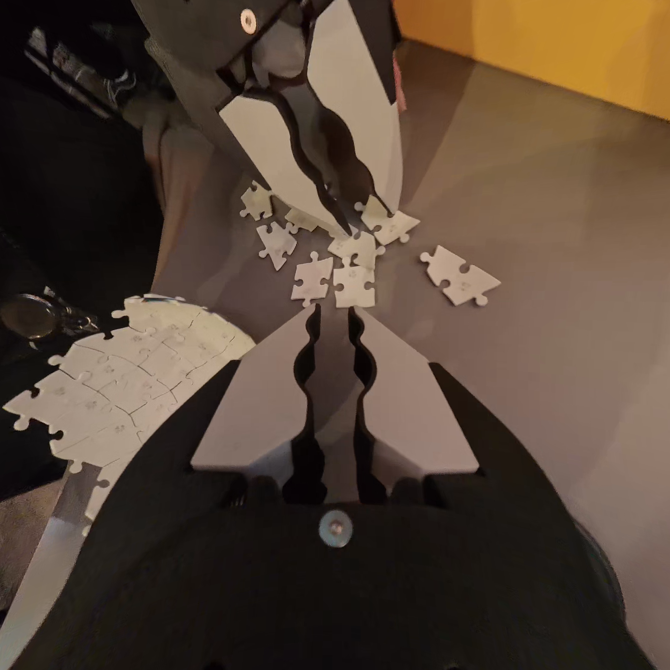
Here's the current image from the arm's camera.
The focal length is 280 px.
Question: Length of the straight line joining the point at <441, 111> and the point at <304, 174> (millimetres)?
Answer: about 108 mm

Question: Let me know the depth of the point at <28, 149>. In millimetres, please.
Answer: about 192 mm

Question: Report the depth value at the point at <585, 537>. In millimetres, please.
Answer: about 129 mm

